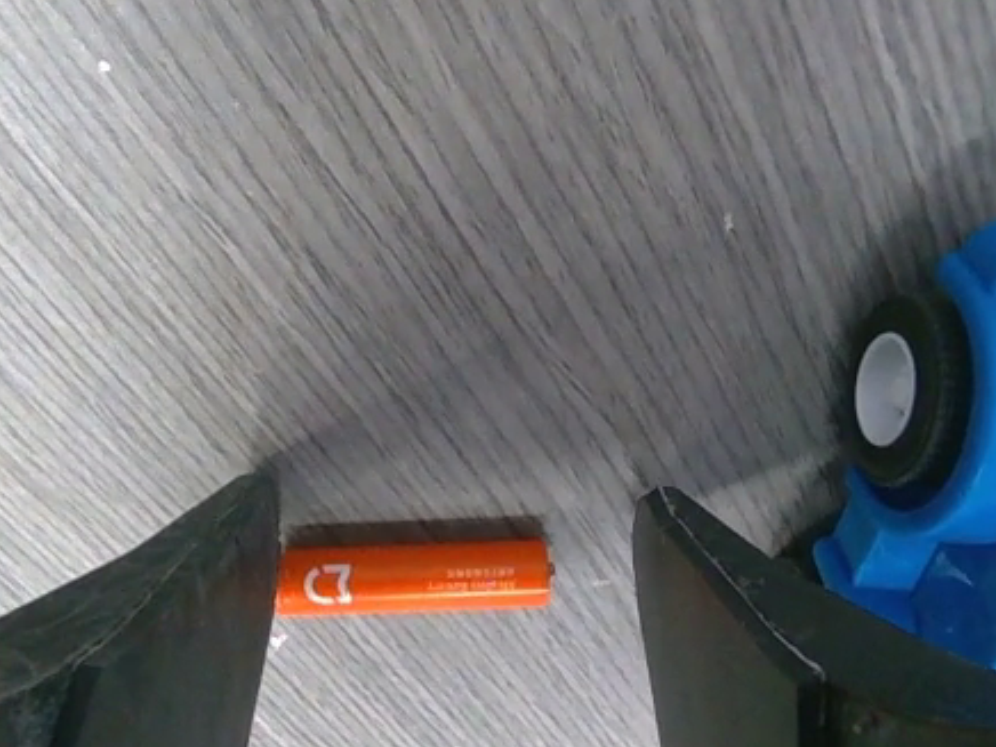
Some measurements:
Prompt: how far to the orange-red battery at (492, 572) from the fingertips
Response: About 1.6 cm.

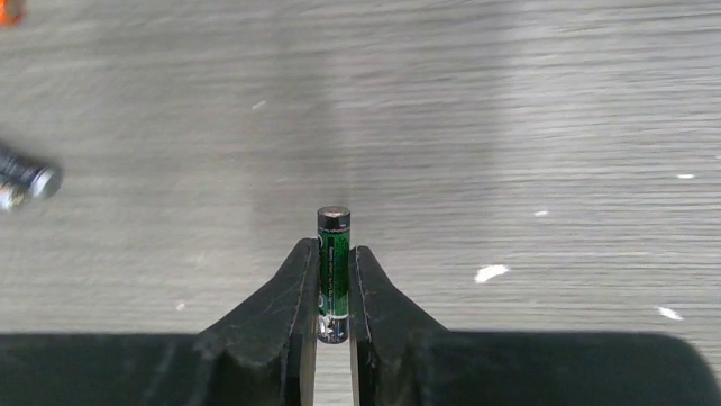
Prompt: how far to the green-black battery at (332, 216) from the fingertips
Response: About 1.5 cm.

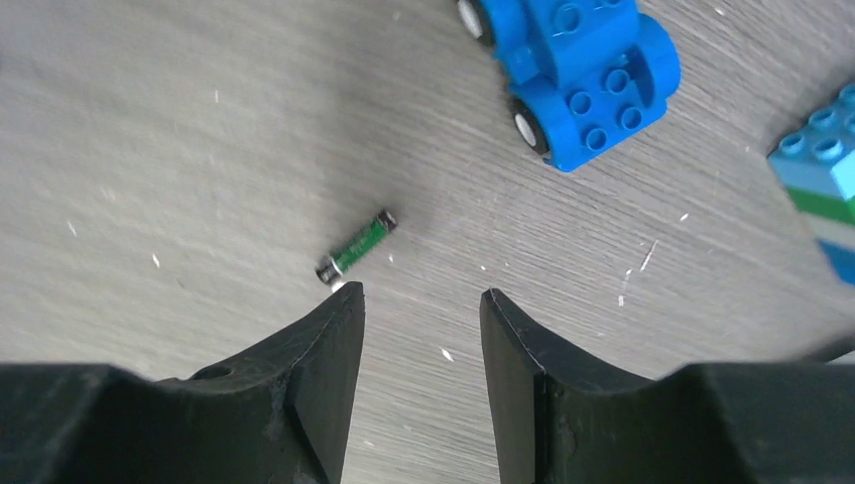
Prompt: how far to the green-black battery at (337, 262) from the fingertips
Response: About 6.4 cm.

